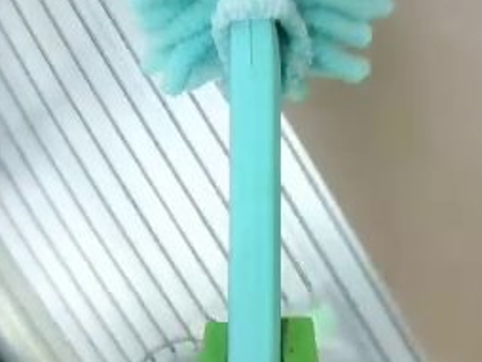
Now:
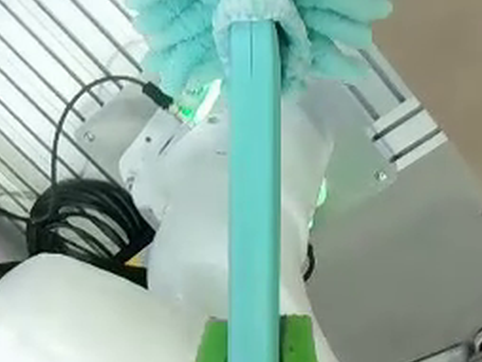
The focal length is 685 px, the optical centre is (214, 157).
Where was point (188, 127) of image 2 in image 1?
out of view
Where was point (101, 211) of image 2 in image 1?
out of view
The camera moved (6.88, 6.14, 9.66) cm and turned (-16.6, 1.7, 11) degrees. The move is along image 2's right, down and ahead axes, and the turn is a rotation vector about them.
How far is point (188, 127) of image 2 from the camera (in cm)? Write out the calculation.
Match in image 1: out of view, so can't triangulate
Depth by eye ≈ 58.1 cm
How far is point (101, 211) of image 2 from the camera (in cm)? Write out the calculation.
Match in image 1: out of view, so can't triangulate
Depth by eye ≈ 72.8 cm
